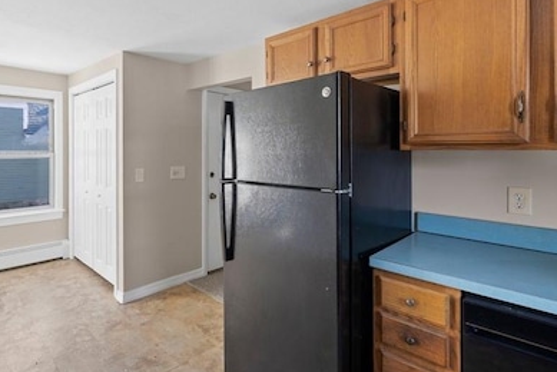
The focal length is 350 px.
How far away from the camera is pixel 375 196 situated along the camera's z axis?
1753 mm

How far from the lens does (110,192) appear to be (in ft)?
10.5

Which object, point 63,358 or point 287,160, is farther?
point 63,358

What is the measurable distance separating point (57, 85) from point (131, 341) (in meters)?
3.10

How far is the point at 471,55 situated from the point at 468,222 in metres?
0.87

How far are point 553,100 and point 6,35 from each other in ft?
11.2

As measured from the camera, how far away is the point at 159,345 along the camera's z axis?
245 cm

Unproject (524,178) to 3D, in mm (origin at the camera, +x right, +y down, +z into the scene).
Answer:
(1169, -48, 1906)

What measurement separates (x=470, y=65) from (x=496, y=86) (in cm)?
14

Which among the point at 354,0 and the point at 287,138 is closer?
the point at 287,138

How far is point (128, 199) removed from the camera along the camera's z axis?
3.01 m

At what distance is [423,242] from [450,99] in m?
0.73

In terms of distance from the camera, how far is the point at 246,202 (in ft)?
5.94

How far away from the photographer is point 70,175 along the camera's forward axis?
3882mm

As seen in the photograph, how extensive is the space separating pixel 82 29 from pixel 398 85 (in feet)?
7.22

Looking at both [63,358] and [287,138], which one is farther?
[63,358]

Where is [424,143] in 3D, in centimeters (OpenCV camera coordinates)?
(68, -21, 181)

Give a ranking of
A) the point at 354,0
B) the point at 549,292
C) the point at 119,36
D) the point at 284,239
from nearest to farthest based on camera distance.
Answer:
the point at 549,292, the point at 284,239, the point at 354,0, the point at 119,36

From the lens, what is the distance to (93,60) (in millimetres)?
3181

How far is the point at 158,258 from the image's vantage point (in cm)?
330

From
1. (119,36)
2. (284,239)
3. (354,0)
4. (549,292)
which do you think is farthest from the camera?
(119,36)

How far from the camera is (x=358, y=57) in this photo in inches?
77.7

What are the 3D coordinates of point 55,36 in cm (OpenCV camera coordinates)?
(-178, -119, 244)
